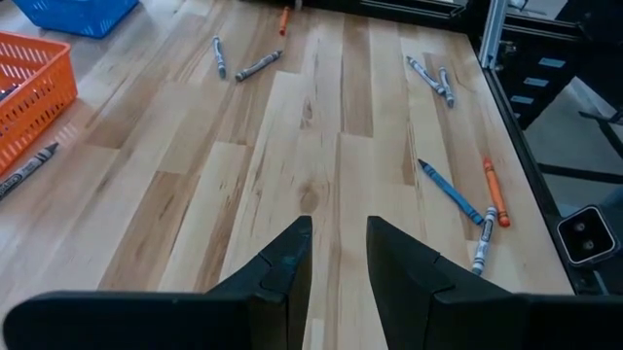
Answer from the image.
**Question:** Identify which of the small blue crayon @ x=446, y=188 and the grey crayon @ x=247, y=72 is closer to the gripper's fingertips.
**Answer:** small blue crayon

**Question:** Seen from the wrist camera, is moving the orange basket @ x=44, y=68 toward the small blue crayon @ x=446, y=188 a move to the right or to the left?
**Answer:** right

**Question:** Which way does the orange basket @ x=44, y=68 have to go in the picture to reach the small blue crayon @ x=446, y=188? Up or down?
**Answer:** down

